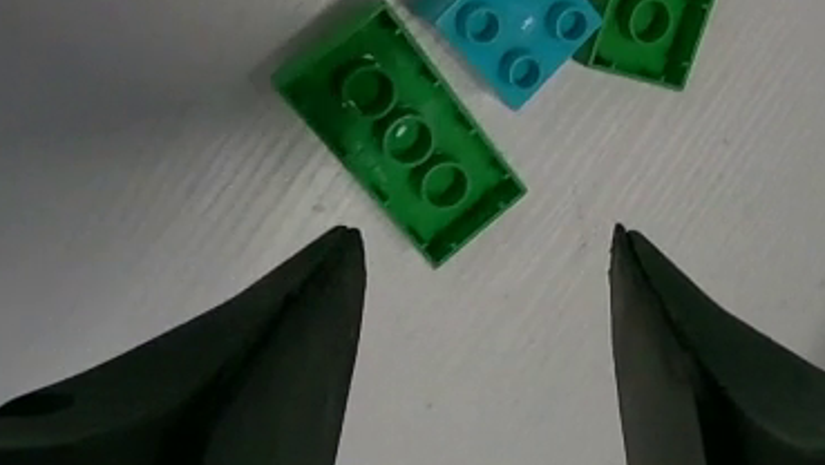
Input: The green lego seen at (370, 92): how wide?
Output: About 3.1 centimeters.
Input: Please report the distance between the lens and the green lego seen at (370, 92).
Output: About 20.7 centimeters.
